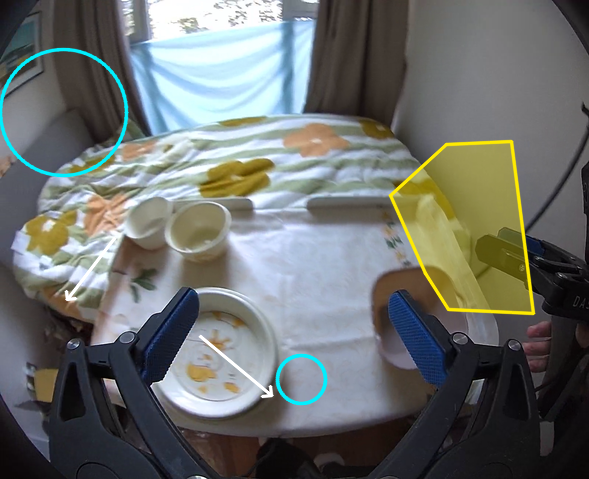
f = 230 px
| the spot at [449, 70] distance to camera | 25.6 in |
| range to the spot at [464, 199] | 30.2 in |
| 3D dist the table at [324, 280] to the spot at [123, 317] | 14.3 in |
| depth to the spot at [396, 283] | 11.7 in |
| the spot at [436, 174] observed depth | 36.9 in |
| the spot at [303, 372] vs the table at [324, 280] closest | The spot at [303, 372] |
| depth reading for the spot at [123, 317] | 11.5 in |
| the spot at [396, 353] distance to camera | 10.1 in |
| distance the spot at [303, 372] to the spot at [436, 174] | 41.9 in |
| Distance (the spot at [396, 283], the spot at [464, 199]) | 30.2 in |
